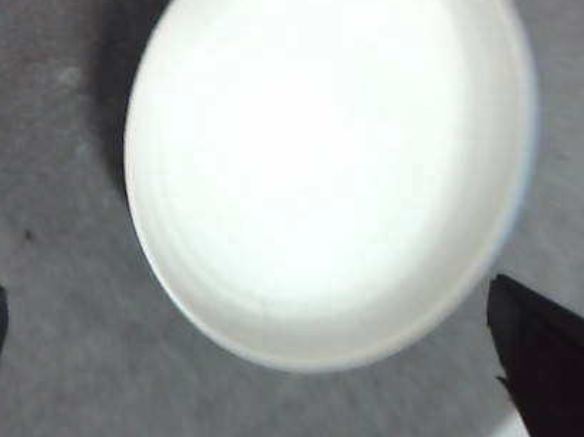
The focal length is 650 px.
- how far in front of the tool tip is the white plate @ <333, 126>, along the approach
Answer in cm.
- The axial distance from the jaws to the white plate @ <333, 126> is 18.8 centimetres.
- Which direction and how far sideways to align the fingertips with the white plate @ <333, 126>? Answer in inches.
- I need to move sideways to line up with the white plate @ <333, 126>, and the move is 1.5 inches to the right.
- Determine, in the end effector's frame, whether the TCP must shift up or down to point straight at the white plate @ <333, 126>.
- For pointing at the white plate @ <333, 126>, the required vertical shift in gripper coordinates is down.
